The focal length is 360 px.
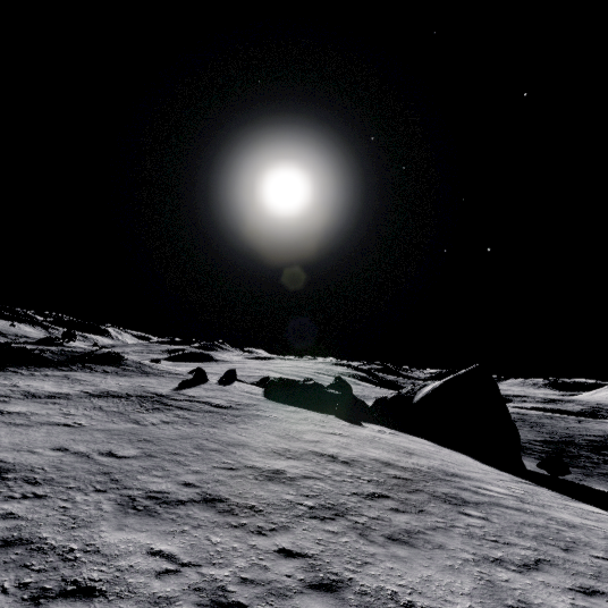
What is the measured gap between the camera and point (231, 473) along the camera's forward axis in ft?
37.8

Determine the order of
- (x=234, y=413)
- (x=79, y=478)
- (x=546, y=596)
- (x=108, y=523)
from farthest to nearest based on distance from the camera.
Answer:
(x=234, y=413) → (x=79, y=478) → (x=108, y=523) → (x=546, y=596)

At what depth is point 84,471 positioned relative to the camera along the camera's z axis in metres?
10.4

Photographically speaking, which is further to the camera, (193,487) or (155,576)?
(193,487)

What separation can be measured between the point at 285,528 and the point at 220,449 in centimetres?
637

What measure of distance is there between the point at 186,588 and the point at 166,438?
9741 millimetres

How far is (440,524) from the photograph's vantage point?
31.3ft

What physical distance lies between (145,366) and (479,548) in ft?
128

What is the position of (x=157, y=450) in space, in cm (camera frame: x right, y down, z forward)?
(-533, 540, 1304)

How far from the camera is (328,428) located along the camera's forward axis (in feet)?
68.8

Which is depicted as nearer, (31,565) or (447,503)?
(31,565)

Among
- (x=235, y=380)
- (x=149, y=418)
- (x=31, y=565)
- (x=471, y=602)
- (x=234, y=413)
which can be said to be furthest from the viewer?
(x=235, y=380)

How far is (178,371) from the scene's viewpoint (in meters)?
41.2

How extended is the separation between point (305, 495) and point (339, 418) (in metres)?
17.0

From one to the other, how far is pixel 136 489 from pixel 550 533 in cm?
1112

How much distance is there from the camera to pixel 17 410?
16905 millimetres

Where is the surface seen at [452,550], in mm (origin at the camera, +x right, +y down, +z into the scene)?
(3283, 5538, 8147)

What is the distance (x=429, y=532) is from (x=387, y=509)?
1.37 metres

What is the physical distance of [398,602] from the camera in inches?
241

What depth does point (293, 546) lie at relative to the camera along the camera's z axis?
24.8ft

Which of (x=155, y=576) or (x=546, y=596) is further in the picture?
(x=546, y=596)

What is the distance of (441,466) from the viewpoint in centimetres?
1655

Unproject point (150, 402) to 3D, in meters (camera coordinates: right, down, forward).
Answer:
(-9.58, 6.23, 22.38)
